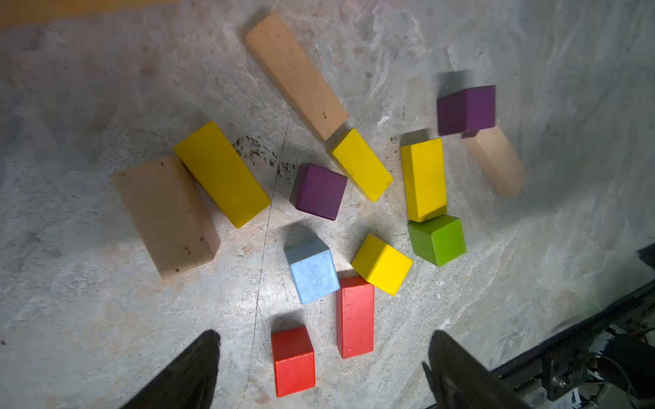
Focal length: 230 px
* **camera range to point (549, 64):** 22.7cm.
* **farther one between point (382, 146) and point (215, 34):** Point (382, 146).
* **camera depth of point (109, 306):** 15.2cm.
